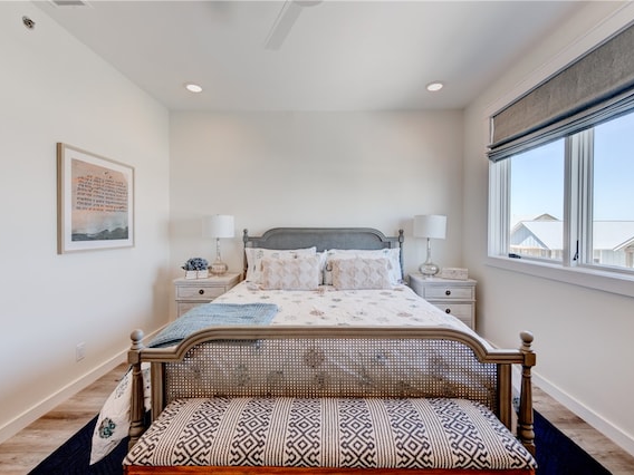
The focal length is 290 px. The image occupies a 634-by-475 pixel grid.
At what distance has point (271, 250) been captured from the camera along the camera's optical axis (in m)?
3.34

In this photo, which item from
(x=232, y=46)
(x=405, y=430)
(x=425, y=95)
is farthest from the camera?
(x=425, y=95)

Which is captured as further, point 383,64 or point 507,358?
point 383,64

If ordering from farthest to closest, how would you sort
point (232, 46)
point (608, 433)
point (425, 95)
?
point (425, 95), point (232, 46), point (608, 433)

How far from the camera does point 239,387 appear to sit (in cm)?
136

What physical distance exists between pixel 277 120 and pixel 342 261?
6.17 feet

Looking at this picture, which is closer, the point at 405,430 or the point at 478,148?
the point at 405,430

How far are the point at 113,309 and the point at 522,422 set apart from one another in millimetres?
3067

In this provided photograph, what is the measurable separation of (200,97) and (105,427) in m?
3.00

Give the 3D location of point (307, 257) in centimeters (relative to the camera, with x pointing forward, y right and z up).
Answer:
(293, -10, -20)

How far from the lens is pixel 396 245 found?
3.43 m

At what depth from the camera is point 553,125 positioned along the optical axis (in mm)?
2070

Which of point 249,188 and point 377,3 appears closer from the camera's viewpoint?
point 377,3

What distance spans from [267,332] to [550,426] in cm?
192

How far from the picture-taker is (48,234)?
2.01 m

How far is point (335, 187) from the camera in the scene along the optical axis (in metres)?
3.47

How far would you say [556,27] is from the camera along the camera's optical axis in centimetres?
202

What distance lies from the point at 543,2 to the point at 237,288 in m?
3.10

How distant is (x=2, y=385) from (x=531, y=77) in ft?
13.8

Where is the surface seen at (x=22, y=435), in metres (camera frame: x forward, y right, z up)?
(1.75, -1.77, -1.19)

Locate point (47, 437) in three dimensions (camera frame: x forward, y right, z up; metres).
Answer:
(1.74, -1.61, -1.20)

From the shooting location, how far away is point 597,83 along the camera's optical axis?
5.75ft

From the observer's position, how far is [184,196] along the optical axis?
3520mm
